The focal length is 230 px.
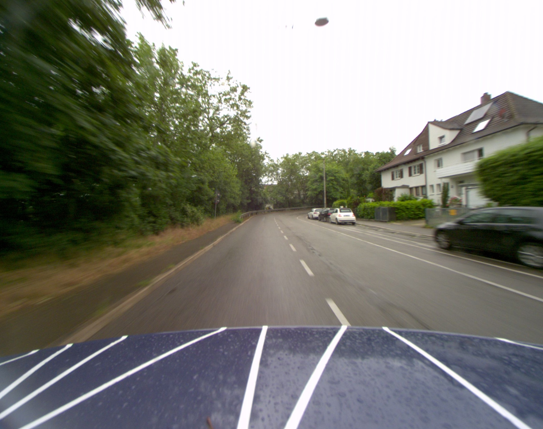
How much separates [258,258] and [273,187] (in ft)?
205

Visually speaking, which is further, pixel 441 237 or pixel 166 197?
pixel 166 197

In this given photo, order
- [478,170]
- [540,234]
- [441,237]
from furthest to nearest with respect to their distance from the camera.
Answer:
[478,170]
[441,237]
[540,234]

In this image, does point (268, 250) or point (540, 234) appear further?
point (268, 250)

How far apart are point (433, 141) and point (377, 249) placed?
25.4 m

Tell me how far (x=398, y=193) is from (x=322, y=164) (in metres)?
17.7

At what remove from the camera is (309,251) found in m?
9.01

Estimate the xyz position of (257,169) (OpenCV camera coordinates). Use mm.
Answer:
(-2560, -8236, 42693)

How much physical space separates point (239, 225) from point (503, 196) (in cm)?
1597

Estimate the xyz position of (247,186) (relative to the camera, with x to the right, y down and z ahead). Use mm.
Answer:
(-4603, -5418, 44234)

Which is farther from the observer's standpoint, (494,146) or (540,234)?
(494,146)

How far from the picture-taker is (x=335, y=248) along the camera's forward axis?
31.2ft

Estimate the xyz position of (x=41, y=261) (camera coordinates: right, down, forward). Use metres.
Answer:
(-5.33, 1.08, 5.32)

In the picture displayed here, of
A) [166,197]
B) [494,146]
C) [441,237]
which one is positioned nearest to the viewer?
[441,237]

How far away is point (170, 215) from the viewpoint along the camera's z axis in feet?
44.0

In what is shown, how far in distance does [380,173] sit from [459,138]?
1581 cm

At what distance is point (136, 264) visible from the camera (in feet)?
21.7

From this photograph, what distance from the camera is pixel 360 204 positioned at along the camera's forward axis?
83.6 ft

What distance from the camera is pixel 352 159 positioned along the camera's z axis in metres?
72.8

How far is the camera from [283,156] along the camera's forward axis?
63739 mm

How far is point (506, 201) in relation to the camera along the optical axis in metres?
9.49

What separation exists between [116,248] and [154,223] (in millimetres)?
3472

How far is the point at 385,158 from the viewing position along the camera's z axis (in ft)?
142
